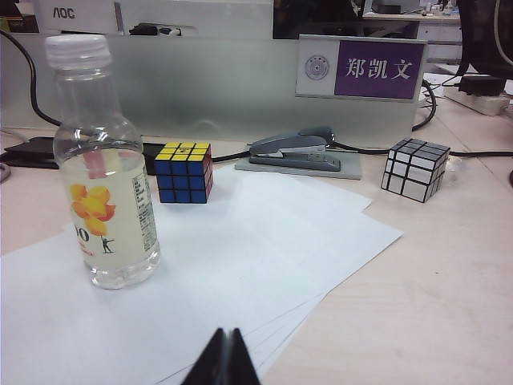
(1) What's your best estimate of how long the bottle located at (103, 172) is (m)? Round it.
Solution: around 0.20 metres
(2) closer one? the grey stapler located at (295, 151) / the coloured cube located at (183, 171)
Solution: the coloured cube
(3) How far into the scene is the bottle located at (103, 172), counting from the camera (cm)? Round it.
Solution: around 27 centimetres
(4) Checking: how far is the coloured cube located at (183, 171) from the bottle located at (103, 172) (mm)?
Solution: around 160 millimetres
